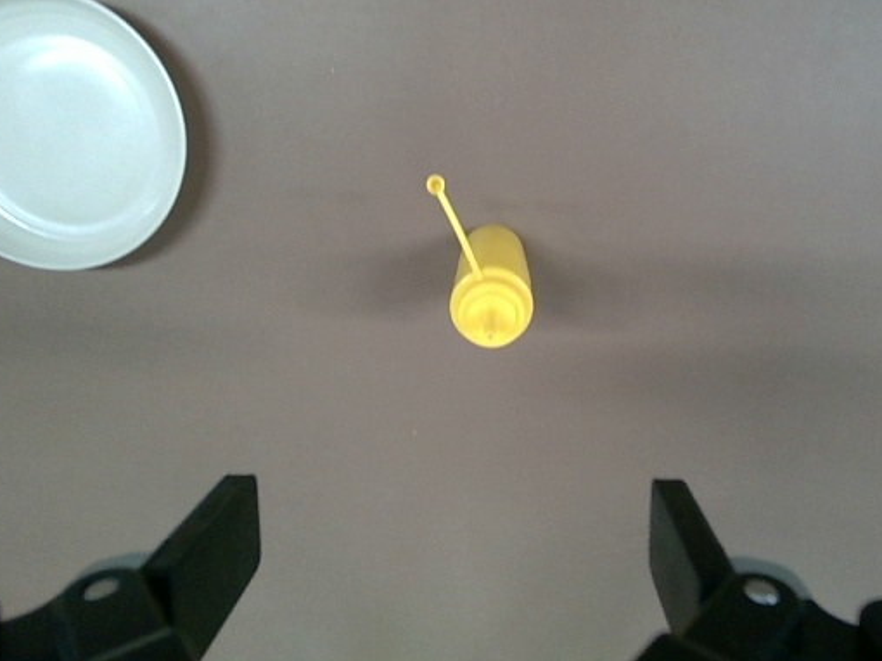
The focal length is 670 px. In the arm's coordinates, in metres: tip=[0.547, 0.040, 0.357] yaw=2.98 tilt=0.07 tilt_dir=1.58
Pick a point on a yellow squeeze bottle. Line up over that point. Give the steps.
Yellow squeeze bottle: pixel (492, 291)
Spot straight below the gripper: (476, 286)
Offset right in the image ≈ 0.009 m
Offset up in the image ≈ -0.003 m
Image right, in the arm's axes = (cos(yaw), sin(yaw)) = (cos(2.98), sin(2.98)) = (-0.987, 0.161)
Image up, in the arm's axes = (-sin(yaw), cos(yaw)) = (-0.161, -0.987)
Move = offset right × image right + offset up × image up = 0.009 × (-0.987, 0.161) + (-0.003) × (-0.161, -0.987) = (-0.008, 0.004) m
Goal = tip + move = (0.547, 0.040) + (-0.008, 0.004) = (0.539, 0.044) m
Length of the move = √((-0.008)² + 0.004²) = 0.009 m
Lined up to begin with (within 0.02 m)? 0.009 < 0.02, so yes
